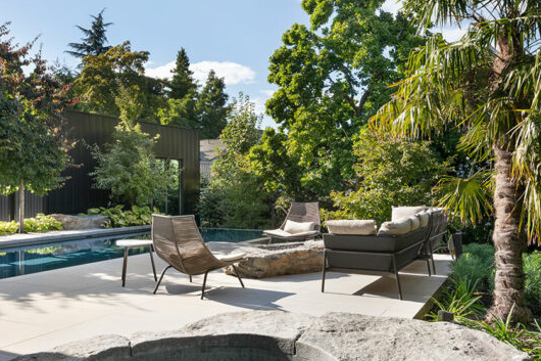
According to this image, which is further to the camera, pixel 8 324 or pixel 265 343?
pixel 8 324

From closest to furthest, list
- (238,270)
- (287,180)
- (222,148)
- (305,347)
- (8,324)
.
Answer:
(305,347) → (8,324) → (238,270) → (287,180) → (222,148)

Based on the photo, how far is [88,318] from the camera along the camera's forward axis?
173 inches

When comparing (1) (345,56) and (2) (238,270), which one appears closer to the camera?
(2) (238,270)

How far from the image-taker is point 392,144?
9857 millimetres

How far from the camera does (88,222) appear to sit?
14.2 meters

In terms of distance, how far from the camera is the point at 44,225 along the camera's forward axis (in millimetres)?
13062

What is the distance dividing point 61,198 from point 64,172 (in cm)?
82

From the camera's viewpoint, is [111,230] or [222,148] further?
[222,148]

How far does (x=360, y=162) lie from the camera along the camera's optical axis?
13.1 metres

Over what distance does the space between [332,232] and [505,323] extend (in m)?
2.08

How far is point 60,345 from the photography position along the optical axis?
3451 mm

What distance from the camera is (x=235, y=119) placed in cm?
1786

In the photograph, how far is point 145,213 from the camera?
15805 mm

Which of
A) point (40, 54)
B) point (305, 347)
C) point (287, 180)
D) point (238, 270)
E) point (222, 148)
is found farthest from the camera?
point (222, 148)

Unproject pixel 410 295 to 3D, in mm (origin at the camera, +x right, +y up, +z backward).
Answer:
(1602, -1305, -5504)

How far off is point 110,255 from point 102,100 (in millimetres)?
18994

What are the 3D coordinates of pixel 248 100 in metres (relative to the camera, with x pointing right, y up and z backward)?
(-0.81, 2.96, -18.27)

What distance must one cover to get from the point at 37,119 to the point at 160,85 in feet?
61.9

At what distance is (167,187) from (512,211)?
14.7m

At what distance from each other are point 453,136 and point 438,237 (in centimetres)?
638

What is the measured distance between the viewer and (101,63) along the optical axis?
26866mm

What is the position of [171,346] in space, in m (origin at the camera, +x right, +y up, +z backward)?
(-0.68, -1.14, -3.36)
